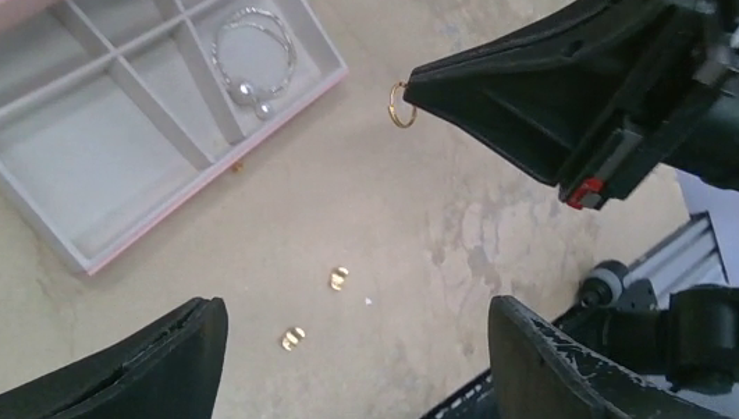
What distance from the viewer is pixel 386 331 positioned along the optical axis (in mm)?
441

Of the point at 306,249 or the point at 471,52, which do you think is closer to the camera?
the point at 471,52

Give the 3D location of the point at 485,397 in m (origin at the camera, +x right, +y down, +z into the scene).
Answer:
(0.094, 0.153, 0.485)

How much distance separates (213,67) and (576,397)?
0.32 metres

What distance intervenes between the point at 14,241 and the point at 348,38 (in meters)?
0.27

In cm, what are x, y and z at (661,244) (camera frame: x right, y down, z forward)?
(35.1, 4.2, 70.6)

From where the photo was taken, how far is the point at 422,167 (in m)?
0.49

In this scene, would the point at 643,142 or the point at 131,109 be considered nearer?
the point at 643,142

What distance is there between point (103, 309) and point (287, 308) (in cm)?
11.4

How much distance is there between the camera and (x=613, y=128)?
0.743ft

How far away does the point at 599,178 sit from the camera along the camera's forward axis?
23.9 cm

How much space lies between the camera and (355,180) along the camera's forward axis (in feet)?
1.47

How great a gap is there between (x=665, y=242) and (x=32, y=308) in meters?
0.67

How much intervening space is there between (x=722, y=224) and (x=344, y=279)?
590 millimetres

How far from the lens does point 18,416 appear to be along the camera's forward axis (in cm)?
7.5

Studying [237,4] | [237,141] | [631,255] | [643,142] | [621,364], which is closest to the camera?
[643,142]

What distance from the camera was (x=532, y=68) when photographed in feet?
0.76

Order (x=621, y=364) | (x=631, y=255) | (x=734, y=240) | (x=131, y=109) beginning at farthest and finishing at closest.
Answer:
(x=734, y=240), (x=631, y=255), (x=621, y=364), (x=131, y=109)

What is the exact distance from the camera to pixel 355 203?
1.453 ft

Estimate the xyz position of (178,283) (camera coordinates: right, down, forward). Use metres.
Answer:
(-0.112, 0.043, 0.356)

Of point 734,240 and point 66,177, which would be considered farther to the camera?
point 734,240

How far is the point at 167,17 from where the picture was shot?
362mm

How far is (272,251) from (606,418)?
33.6 centimetres
